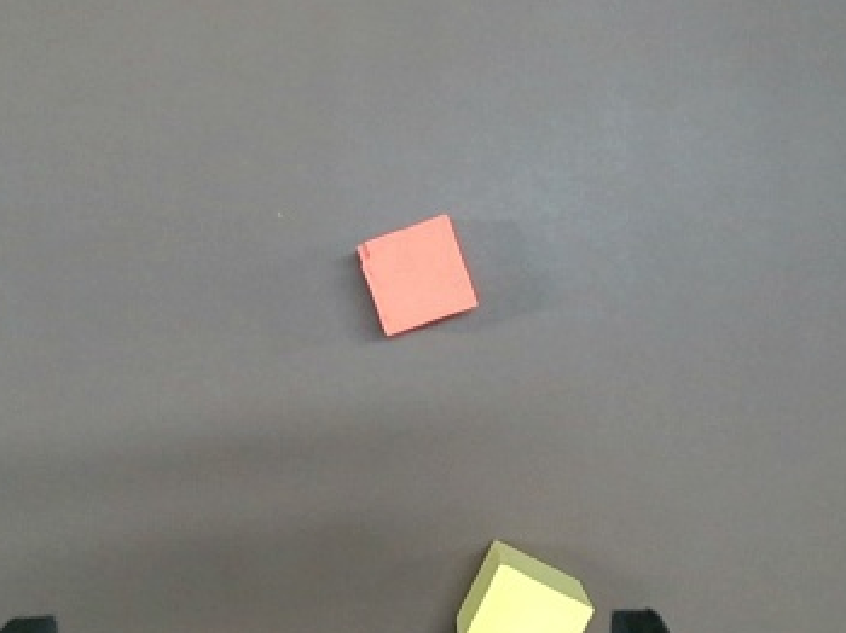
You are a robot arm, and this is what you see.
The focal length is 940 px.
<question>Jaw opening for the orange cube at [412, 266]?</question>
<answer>6 cm.</answer>
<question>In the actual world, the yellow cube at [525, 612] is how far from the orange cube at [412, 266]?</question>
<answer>22 cm.</answer>
